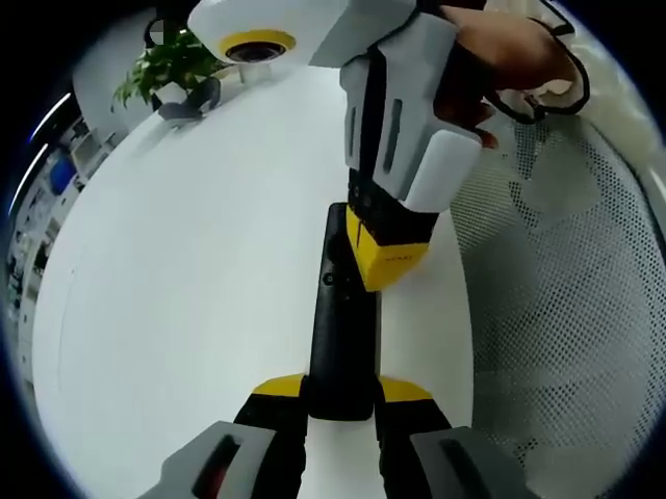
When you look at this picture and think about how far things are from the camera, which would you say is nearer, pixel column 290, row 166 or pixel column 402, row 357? pixel column 402, row 357
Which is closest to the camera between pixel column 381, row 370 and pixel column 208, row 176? pixel column 381, row 370
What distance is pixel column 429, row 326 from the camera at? 138 millimetres
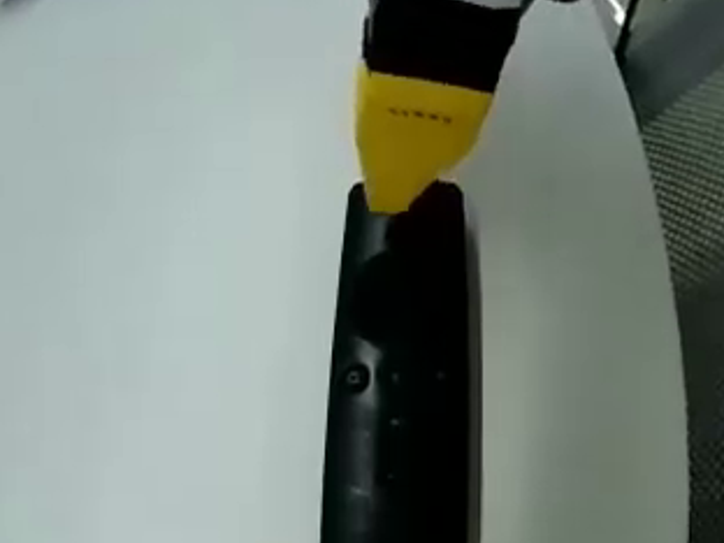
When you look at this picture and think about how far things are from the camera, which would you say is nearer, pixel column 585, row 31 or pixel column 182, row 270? pixel column 182, row 270
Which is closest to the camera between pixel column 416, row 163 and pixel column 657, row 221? pixel column 416, row 163
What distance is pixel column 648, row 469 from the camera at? 122 millimetres
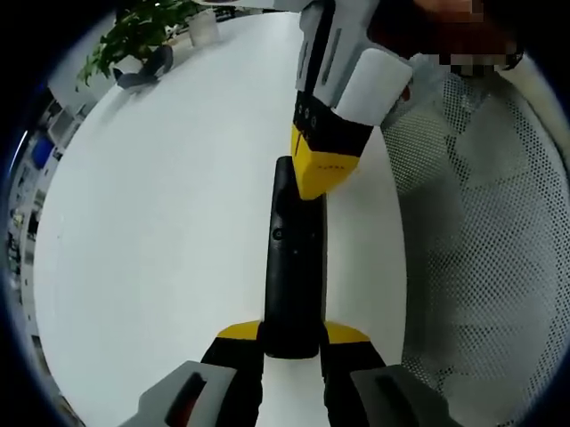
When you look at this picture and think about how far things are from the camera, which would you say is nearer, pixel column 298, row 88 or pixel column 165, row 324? pixel column 298, row 88
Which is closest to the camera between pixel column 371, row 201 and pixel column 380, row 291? pixel column 380, row 291
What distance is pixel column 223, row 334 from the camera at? 81 millimetres
